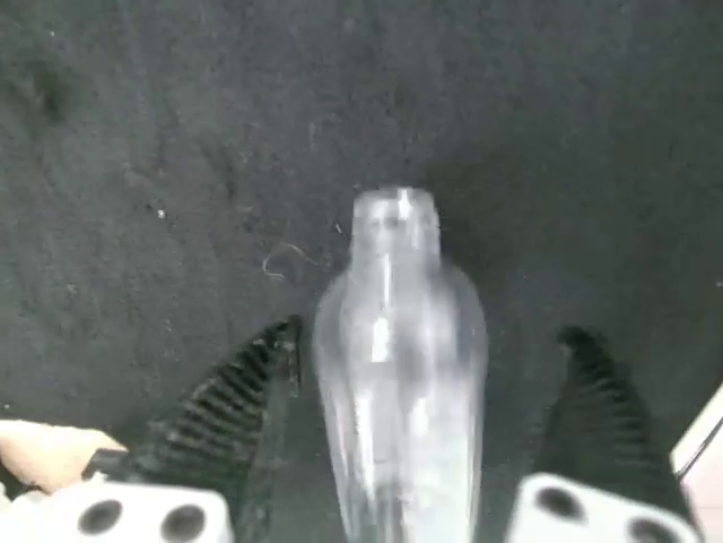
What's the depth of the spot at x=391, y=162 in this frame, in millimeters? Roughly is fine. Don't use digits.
One hundred twenty-eight millimetres.
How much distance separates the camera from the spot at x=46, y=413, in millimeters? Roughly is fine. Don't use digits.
One hundred seventy-one millimetres.
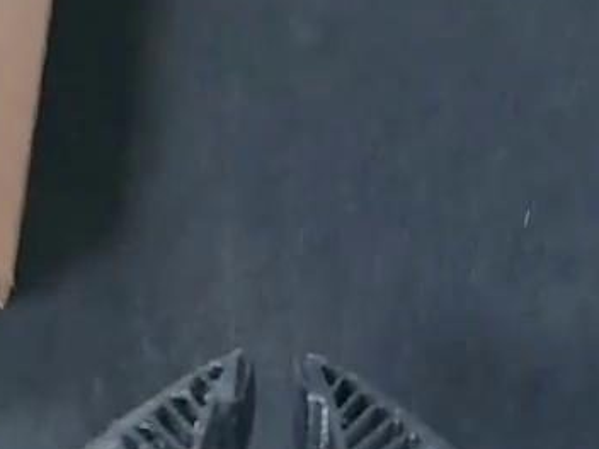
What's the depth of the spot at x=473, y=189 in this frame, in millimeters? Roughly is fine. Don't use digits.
One hundred eighty-nine millimetres.
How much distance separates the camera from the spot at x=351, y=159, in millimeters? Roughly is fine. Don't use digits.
One hundred ninety-two millimetres.
